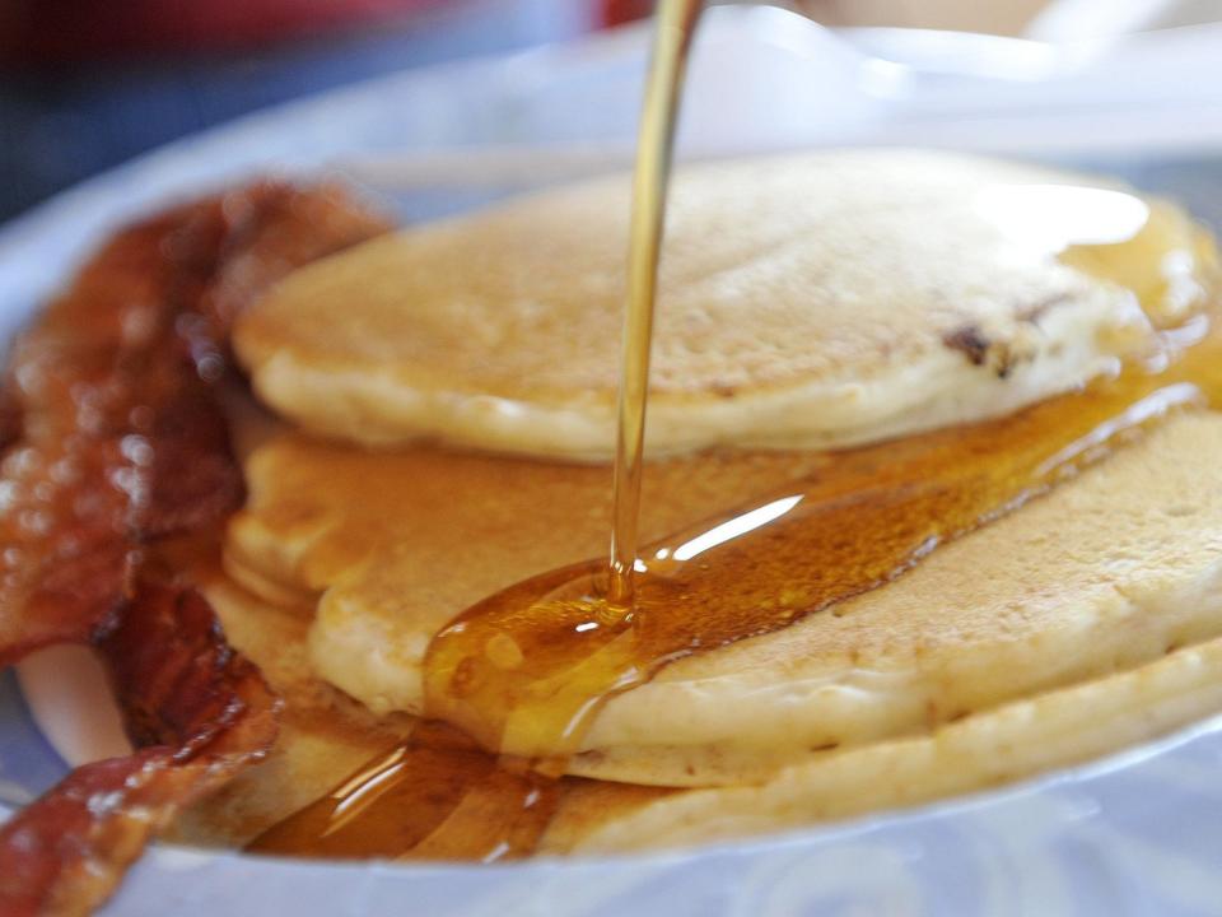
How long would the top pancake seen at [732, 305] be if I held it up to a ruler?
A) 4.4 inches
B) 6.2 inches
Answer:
A) 4.4 inches
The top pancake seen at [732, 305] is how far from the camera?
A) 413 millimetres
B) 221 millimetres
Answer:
B) 221 millimetres
